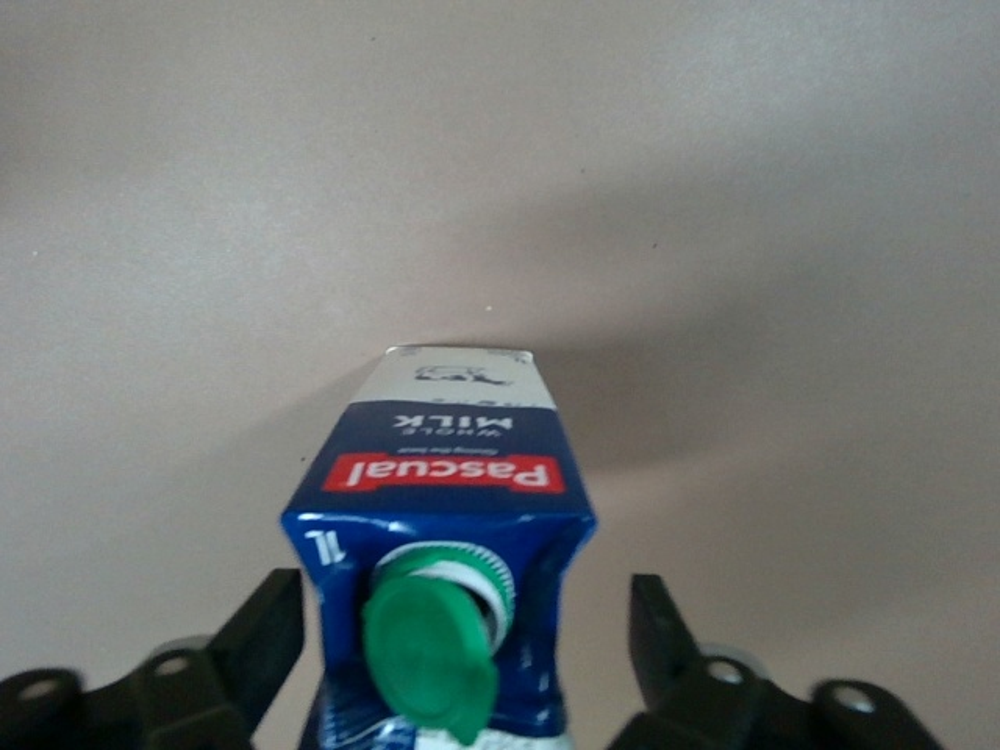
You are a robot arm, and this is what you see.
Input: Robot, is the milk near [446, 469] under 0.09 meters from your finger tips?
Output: yes
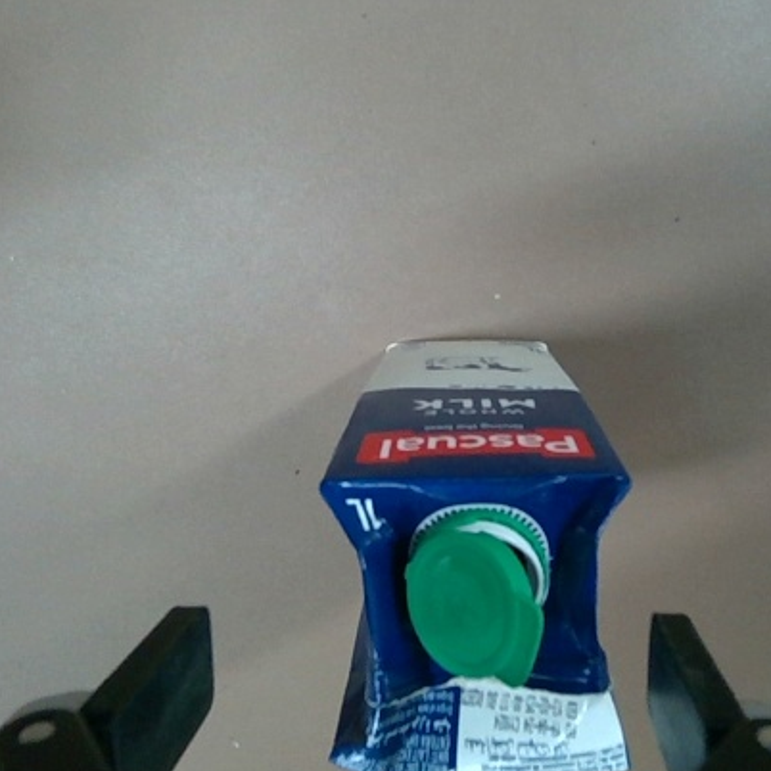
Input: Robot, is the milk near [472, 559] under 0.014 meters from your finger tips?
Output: no
